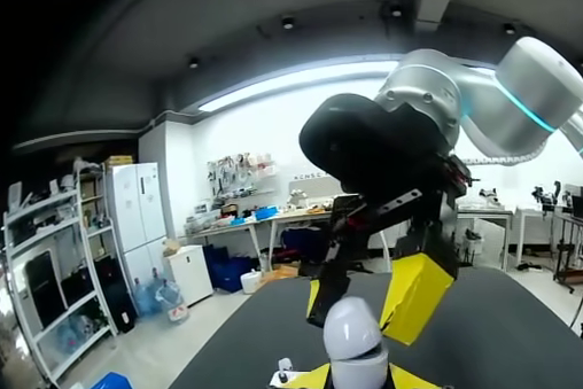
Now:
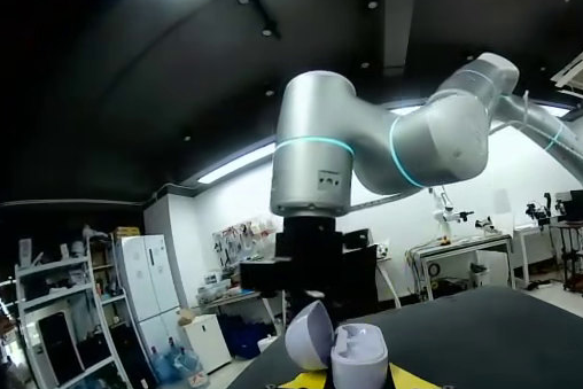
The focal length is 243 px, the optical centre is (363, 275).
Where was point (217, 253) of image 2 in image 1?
[210, 182]
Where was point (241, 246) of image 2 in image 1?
[236, 176]
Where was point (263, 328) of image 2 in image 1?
[248, 262]
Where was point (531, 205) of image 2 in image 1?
[539, 189]
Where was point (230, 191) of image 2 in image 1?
[230, 119]
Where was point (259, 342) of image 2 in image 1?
[243, 276]
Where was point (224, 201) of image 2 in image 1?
[223, 129]
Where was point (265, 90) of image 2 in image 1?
[284, 23]
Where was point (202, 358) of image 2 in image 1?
[183, 291]
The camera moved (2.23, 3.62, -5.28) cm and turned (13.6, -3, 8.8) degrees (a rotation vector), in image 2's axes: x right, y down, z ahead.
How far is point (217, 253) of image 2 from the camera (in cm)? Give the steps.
In image 1: (210, 182)
Lens distortion: too large to triangulate
Depth ≈ 329.4 cm
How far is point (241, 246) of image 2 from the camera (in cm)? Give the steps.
In image 1: (236, 176)
Lens distortion: too large to triangulate
Depth ≈ 322.7 cm
